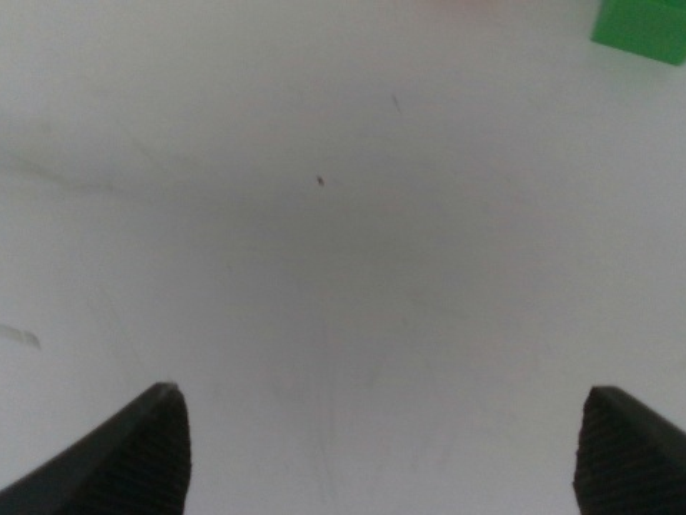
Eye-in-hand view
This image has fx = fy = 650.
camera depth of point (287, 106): 367mm
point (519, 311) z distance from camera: 343mm
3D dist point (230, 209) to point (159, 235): 43mm
